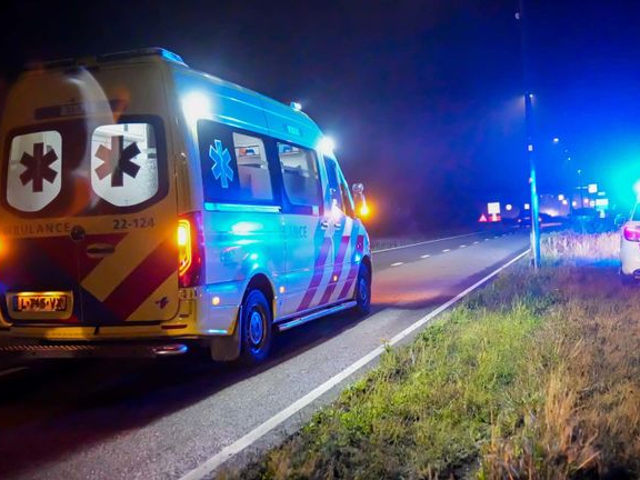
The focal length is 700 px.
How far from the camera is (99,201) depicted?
6.54 meters

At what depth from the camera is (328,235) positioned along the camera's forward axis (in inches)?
376

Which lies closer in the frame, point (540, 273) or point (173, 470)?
point (173, 470)

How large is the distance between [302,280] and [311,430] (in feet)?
13.1

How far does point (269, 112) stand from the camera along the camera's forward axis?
8319mm

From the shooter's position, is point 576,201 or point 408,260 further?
point 576,201

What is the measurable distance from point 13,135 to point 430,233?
150 ft

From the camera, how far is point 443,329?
8486 mm

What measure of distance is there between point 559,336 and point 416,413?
10.1ft

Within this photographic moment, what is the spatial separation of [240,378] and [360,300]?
4189mm

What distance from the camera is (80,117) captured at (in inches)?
260

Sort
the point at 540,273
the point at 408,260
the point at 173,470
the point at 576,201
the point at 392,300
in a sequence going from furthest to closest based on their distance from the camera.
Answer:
the point at 576,201 > the point at 408,260 > the point at 540,273 > the point at 392,300 > the point at 173,470

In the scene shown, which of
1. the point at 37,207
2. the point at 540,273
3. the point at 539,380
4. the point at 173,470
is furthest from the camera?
the point at 540,273

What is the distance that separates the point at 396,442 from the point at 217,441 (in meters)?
1.29

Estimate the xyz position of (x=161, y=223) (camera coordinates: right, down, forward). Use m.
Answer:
(-1.43, -0.15, 6.35)

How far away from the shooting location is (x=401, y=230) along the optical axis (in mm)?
57688

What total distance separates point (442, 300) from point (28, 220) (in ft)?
24.9

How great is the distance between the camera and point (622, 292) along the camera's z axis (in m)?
11.2

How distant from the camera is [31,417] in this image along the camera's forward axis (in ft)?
18.9

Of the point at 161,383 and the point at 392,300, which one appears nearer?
the point at 161,383

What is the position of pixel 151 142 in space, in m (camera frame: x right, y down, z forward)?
(-1.56, -0.90, 6.52)

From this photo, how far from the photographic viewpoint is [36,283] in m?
6.67

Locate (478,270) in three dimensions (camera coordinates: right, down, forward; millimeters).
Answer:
(4197, 809, 18539)
